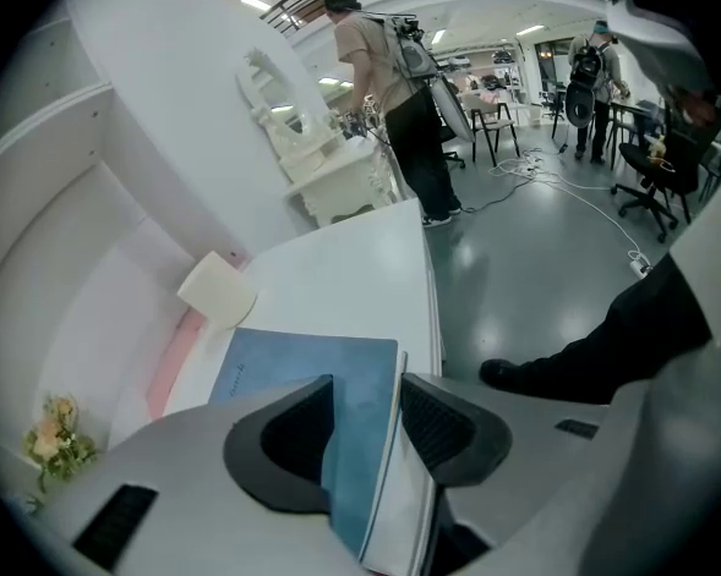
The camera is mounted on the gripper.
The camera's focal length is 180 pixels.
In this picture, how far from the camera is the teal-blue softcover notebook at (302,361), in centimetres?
Depth: 13.5 cm.
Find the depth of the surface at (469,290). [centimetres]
Depth: 87.2 cm.
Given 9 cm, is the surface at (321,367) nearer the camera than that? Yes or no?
No.
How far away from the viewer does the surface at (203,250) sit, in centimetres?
Estimated at 39.8 cm.
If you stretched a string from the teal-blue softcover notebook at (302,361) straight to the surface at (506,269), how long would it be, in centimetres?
About 109.7 cm, straight-line.
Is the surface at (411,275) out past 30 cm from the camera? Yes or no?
No.
